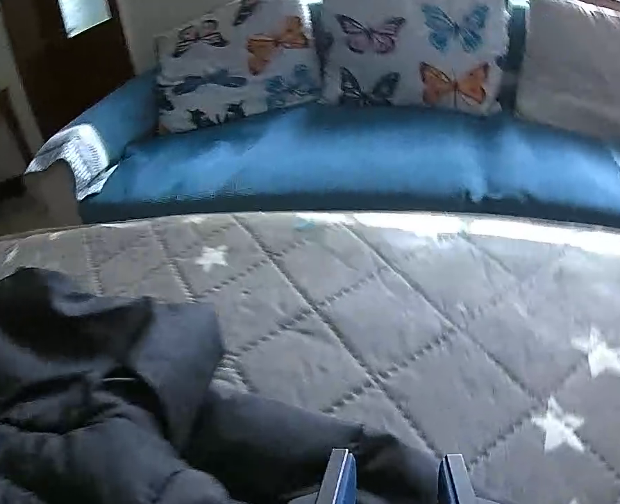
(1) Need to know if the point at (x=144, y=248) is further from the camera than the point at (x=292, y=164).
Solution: no
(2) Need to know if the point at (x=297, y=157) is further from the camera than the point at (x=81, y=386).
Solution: yes
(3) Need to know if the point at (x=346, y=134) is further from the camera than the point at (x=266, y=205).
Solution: yes
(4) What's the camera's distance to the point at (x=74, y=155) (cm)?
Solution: 97.4
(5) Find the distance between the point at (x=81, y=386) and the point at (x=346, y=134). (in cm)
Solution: 92.0
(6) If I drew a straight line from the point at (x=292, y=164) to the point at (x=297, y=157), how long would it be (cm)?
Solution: 2.9
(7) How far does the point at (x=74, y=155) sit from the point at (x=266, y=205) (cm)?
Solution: 56.7
